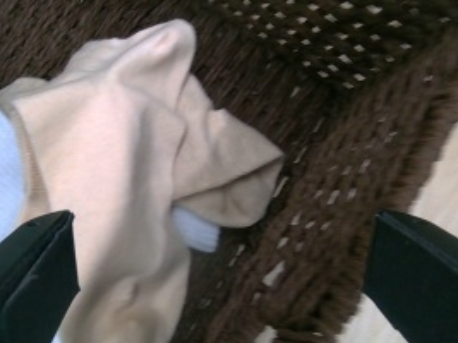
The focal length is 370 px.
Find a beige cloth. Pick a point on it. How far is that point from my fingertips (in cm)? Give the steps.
Where the fingertips would meet: at (217, 230), depth ≈ 11.4 cm
Beige cloth: at (131, 146), depth ≈ 16.3 cm
Ahead = object depth − fingertip depth = 16.3 − 11.4 = 4.9 cm
Right of the fingertips ≈ -3.3 cm
Down from the fingertips ≈ -3.3 cm
Total distance = √(ahead² + right² + down²) = √(4.9² + (-3.3)² + (-3.3)²) = 6.8 cm
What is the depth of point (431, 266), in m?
0.073
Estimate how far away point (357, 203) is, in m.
0.138
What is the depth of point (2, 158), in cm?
17.4
